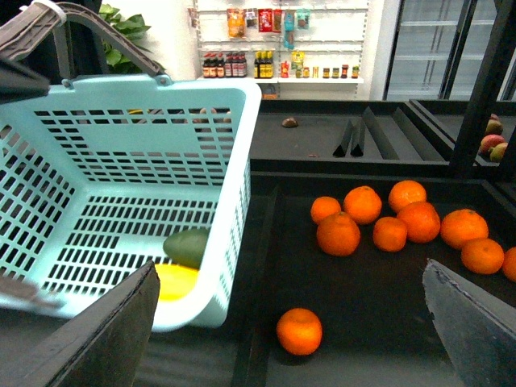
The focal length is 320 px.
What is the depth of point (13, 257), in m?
0.440
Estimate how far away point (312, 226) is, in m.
0.808
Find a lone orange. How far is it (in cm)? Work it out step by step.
Pixel: (299, 330)
Edges: (299, 308), (299, 355)
Apparent span = 355 − 308 = 47 px
Physical span ≈ 7.3 cm
Distance = focal length × physical span ÷ apparent span = 320 × 7.3 ÷ 47 = 49.7 cm
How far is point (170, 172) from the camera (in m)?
0.507
